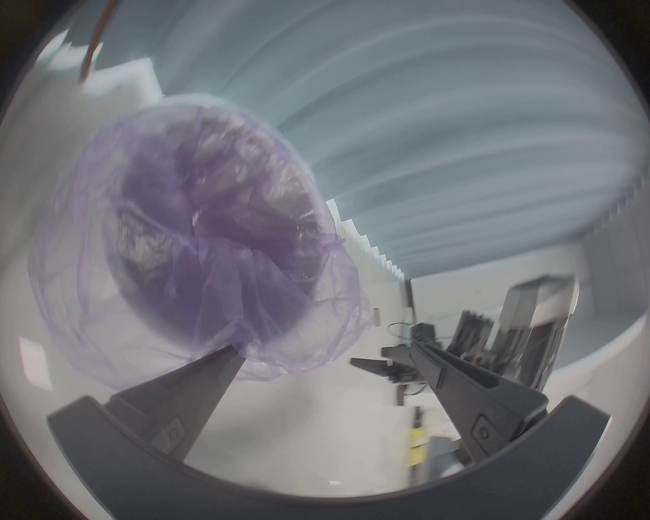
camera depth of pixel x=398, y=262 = 1493 mm
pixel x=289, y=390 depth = 401 mm
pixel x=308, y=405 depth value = 434 mm
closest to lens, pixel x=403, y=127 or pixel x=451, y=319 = Pixel x=403, y=127
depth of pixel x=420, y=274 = 1948 mm
